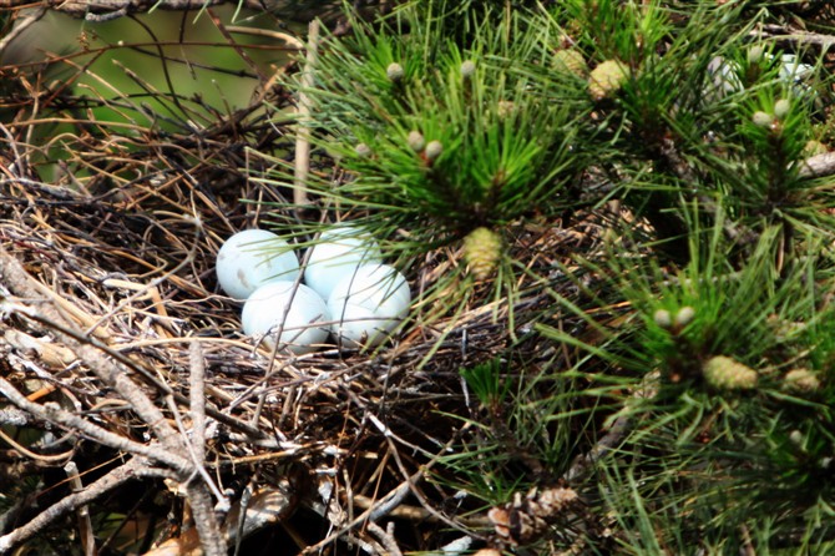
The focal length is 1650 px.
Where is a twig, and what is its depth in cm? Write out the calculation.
Position in the image: (197, 400)
Opposite edges: (195, 342), (201, 466)
Span in the image = sqrt((201 - 195)^2 + (466 - 342)^2) = 124 px
Actual span: about 5.1 cm
Depth = focal length * actual span / span in the image = 1650 * 5.1 / 124 = 67.9 cm
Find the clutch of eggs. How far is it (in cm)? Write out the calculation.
Position in the image: (324, 278)
Opposite edges: (217, 273), (409, 303)
Span in the image = sqrt((409 - 217)^2 + (303 - 273)^2) = 194 px
Actual span: about 10.2 cm
Depth = focal length * actual span / span in the image = 1650 * 10.2 / 194 = 86.8 cm
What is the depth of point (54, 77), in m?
1.069
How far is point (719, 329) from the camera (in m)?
0.569
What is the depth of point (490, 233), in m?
0.591
